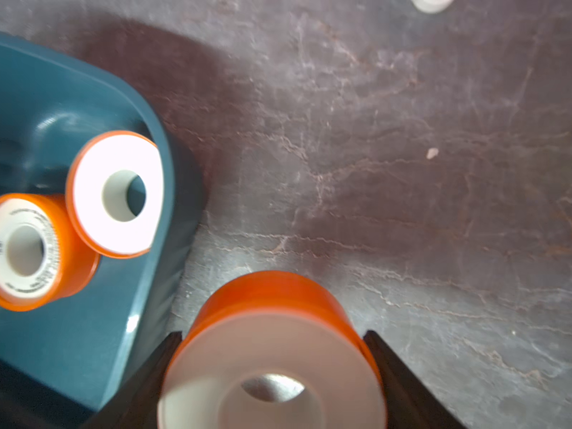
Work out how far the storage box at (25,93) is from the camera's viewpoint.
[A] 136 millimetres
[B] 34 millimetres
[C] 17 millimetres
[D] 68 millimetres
[A]

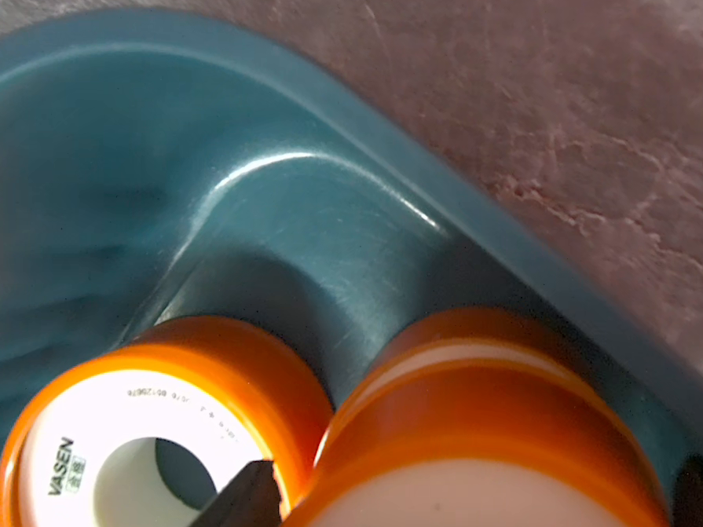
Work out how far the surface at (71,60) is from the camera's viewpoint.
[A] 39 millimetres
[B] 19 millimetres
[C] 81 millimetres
[C]

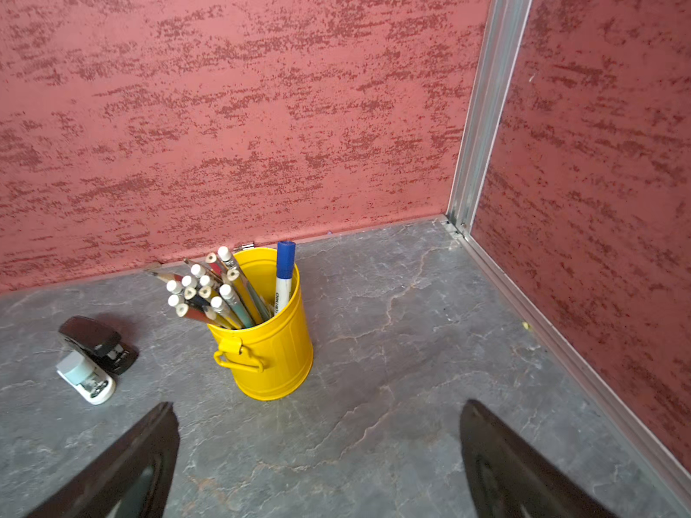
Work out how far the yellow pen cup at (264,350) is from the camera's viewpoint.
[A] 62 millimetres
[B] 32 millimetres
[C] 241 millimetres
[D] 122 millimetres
[C]

